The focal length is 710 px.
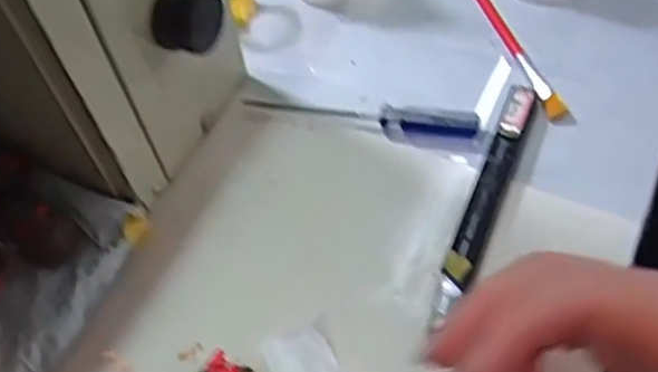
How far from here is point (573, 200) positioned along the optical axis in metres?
0.34

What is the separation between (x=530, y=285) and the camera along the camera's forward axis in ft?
0.71

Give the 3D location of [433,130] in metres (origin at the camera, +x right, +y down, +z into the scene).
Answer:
(0.054, -0.029, 0.366)

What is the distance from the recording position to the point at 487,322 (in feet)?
0.70

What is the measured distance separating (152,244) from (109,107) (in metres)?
0.07

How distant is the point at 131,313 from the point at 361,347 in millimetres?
107

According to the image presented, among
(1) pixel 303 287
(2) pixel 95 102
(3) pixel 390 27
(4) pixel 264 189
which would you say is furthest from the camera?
(3) pixel 390 27

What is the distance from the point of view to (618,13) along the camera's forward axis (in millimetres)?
388

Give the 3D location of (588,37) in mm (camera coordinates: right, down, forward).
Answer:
(142, -81, 386)

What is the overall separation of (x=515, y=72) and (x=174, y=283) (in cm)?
20.6

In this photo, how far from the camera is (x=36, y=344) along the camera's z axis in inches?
12.26

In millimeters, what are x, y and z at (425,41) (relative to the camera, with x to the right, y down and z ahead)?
(56, -84, 412)

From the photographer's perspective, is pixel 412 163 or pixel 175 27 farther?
pixel 412 163

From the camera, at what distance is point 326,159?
0.37 meters

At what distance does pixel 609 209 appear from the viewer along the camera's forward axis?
0.33 meters

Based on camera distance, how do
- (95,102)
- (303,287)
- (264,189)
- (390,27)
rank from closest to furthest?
(95,102)
(303,287)
(264,189)
(390,27)

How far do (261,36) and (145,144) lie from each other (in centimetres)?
11.7

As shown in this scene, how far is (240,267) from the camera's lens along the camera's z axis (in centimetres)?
34.1

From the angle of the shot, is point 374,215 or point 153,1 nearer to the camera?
point 153,1

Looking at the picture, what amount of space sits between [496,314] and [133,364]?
17.2 cm

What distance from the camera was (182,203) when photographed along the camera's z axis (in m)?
0.36

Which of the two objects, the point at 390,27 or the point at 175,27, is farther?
the point at 390,27

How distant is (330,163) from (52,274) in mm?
141
